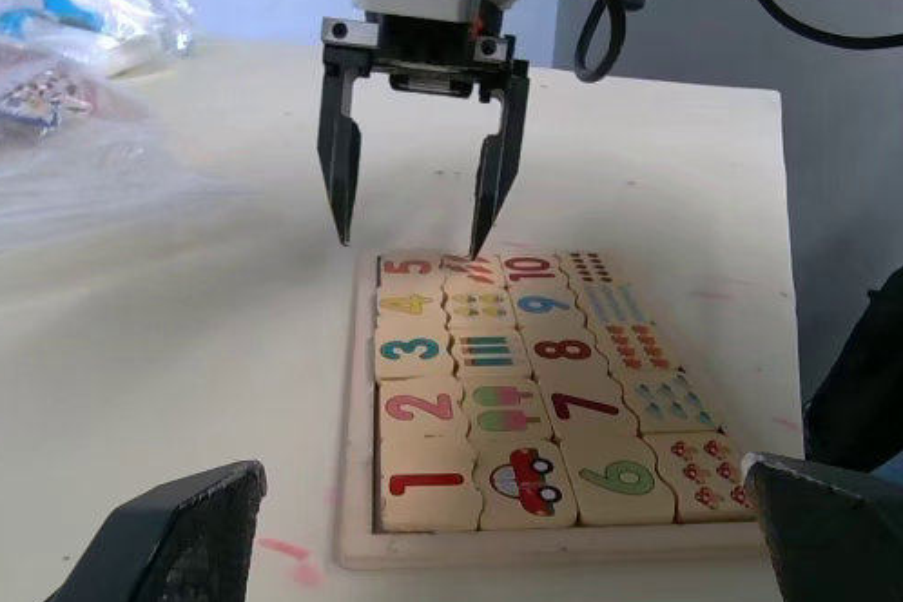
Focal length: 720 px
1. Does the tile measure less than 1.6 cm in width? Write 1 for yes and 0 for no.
0
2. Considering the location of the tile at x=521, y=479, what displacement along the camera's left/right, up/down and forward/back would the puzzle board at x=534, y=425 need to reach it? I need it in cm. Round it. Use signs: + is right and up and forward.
[-1, -2, -2]
